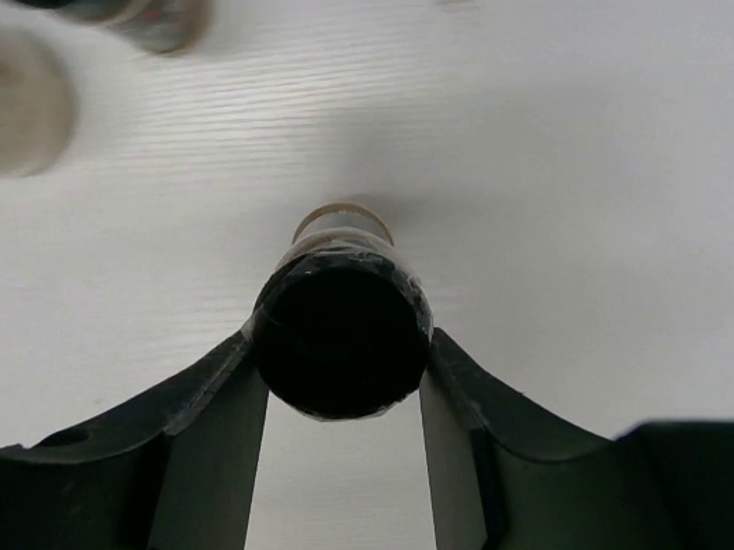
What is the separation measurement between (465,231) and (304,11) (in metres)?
0.118

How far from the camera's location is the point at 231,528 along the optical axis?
4.12 inches

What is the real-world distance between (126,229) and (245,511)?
17.0 centimetres

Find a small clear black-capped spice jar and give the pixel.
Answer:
[341,332]

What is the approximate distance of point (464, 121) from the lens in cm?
24.0

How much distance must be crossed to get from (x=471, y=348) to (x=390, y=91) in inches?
5.00

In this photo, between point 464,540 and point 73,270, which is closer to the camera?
point 464,540

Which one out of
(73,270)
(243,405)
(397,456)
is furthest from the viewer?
(397,456)

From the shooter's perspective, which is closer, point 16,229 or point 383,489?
point 16,229

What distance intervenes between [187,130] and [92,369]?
4.93 inches

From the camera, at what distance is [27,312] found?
25.5cm

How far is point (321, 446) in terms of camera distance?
0.278 meters

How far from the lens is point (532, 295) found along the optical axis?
0.857 feet

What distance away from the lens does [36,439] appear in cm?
27.1

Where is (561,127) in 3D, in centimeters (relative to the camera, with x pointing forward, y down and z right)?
(24.2, -6.6, 8.7)

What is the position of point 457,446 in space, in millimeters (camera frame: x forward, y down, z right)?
(86, 27, 14)

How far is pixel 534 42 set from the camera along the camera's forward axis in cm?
23.2

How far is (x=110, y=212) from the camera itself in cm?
24.4
